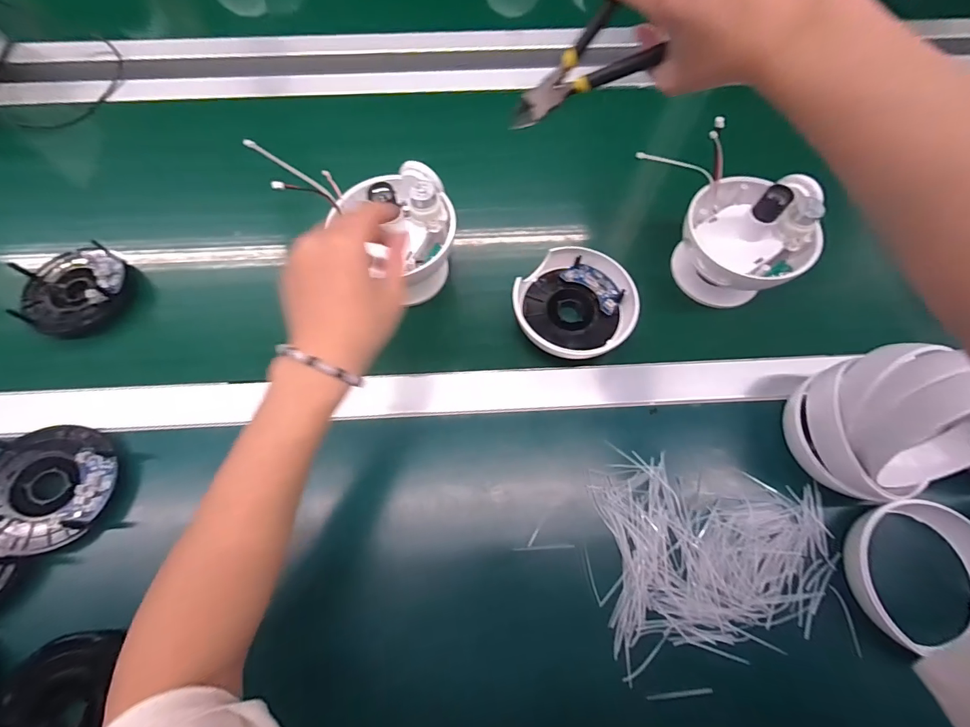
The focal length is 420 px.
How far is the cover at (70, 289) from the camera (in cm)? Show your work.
Edge pixels: (7, 265), (131, 265)
Actual span: about 12.7 cm
Span in pixels = 131 - 7 = 124 px
Depth = focal length * actual span / span in pixels = 420 * 12.7 / 124 = 43.0 cm
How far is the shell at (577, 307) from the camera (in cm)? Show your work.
Edge pixels: (511, 302), (640, 302)
Actual span: about 12.7 cm
Span in pixels = 640 - 511 = 129 px
Depth = focal length * actual span / span in pixels = 420 * 12.7 / 129 = 41.3 cm
